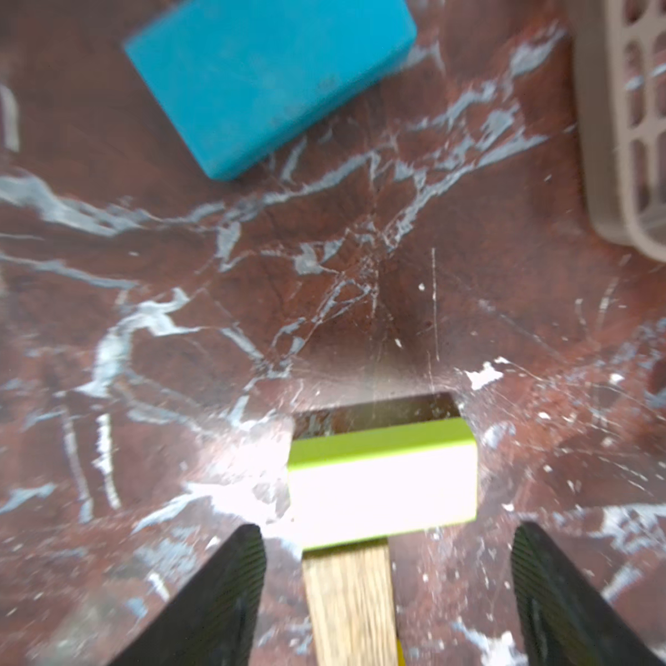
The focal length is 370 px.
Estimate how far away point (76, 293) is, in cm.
10.6
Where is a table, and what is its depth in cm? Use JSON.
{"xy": [147, 260], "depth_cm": 10.7}
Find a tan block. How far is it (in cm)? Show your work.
Location: (348, 600)
Edge pixels: (309, 612), (394, 602)
Span in pixels = √((394 - 309)² + (612 - 602)²) = 86 px
Real span ≈ 3.0 cm
Depth = focal length × real span / span in pixels = 370 × 3.0 / 86 = 12.9 cm
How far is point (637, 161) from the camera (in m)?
0.119
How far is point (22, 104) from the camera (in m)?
0.093
